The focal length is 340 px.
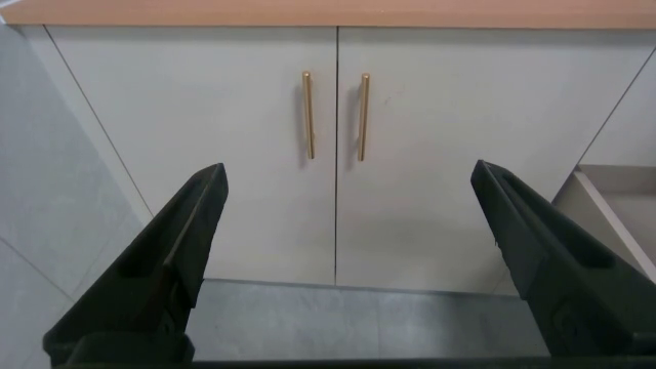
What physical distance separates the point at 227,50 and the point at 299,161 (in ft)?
0.68

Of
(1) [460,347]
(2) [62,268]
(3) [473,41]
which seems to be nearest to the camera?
(3) [473,41]

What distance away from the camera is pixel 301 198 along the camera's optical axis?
630 millimetres

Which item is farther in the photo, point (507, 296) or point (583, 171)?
point (507, 296)

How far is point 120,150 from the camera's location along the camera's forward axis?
574mm

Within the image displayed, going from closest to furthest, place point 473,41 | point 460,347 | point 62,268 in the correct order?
point 473,41 < point 62,268 < point 460,347

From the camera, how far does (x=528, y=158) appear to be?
539 millimetres

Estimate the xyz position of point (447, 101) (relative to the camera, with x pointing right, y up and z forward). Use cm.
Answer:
(17.5, 12.4, 47.3)

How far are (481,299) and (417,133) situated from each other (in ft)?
2.09

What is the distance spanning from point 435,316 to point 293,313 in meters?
0.39

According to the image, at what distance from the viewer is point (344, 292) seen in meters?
0.93

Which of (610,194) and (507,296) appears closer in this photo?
(610,194)

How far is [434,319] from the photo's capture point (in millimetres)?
884

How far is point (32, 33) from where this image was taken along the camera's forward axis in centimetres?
44.1

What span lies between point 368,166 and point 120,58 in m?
0.40

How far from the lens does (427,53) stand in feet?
1.39

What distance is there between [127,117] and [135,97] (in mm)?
45

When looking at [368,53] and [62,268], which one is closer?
[368,53]

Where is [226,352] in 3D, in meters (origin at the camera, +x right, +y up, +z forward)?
(-0.257, -0.422, 0.838)

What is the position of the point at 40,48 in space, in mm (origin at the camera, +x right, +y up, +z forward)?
(-401, 195, 455)

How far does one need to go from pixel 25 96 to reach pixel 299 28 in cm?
39.4

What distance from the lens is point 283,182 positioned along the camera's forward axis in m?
0.60

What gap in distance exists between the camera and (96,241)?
595 mm
